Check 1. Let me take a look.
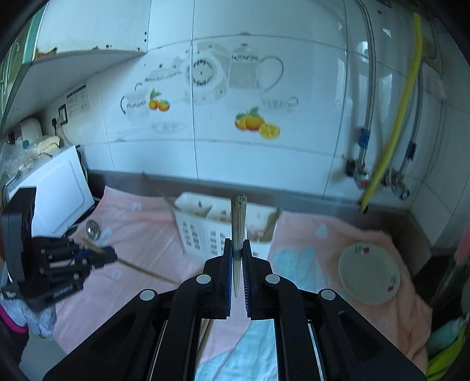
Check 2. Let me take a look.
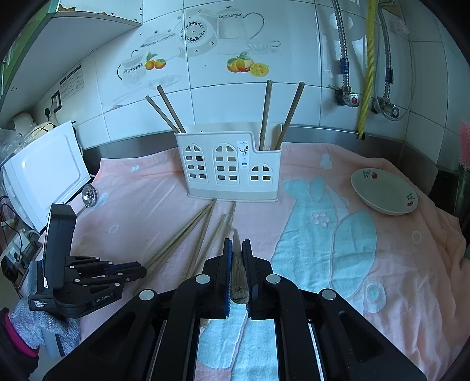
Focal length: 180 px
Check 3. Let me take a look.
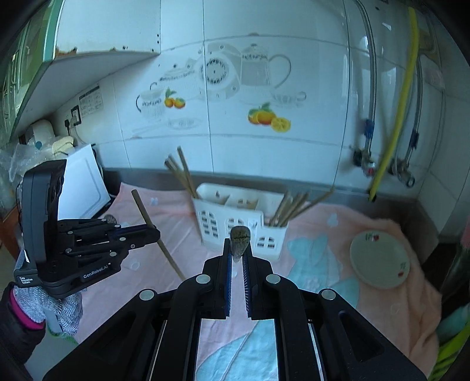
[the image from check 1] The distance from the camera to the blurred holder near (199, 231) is 13.0 inches.
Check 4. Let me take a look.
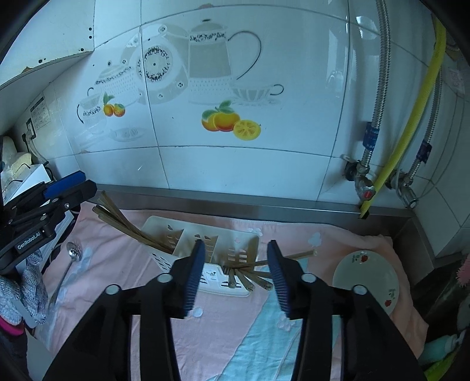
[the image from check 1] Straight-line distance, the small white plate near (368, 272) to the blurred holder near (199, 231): 16.3 inches.
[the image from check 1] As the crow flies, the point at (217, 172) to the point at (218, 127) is 4.6 inches.
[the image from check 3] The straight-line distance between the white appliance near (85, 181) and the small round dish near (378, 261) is 35.8 inches.
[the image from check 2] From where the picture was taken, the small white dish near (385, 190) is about 12.9 inches away.
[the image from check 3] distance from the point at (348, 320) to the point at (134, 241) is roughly 7.2 inches
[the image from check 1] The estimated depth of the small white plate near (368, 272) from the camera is 12.8 inches.
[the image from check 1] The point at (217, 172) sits 17.8 inches from the camera.
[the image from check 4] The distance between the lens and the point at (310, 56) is 7.2 inches.
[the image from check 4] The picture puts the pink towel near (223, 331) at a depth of 10.6 inches.
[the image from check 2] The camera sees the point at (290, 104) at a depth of 15.2 inches.
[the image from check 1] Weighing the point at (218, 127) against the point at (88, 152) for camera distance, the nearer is the point at (218, 127).
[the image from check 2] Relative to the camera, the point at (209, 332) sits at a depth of 6.5 inches.
